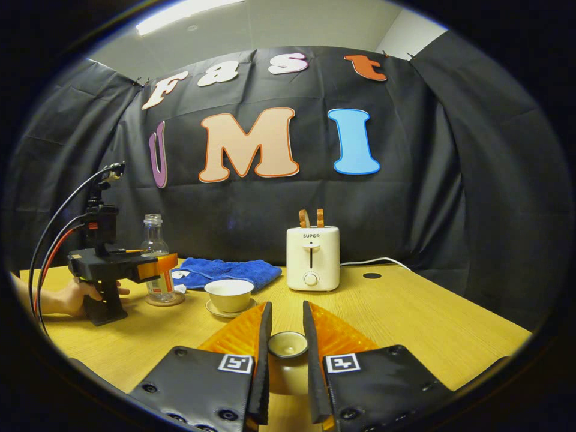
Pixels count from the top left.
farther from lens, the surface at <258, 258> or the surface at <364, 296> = surface at <258, 258>
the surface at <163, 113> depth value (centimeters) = 71.0
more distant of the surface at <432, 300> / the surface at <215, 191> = surface at <215, 191>
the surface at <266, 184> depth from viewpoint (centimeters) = 66.0
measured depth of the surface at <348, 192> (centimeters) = 62.2
